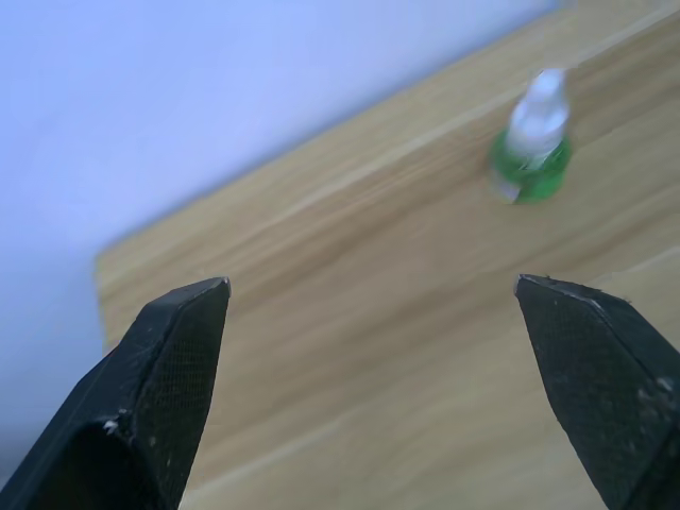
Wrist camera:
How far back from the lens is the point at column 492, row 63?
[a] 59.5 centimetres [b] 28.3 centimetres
[b] 28.3 centimetres
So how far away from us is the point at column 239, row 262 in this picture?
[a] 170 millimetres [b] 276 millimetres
[b] 276 millimetres
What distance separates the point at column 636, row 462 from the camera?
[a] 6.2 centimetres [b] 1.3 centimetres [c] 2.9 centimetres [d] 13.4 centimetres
[a] 6.2 centimetres
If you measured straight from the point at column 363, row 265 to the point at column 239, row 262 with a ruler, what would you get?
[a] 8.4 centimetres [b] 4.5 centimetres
[a] 8.4 centimetres
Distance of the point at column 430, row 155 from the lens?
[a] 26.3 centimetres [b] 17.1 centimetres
[a] 26.3 centimetres
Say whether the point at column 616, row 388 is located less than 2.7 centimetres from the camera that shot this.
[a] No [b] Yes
[a] No
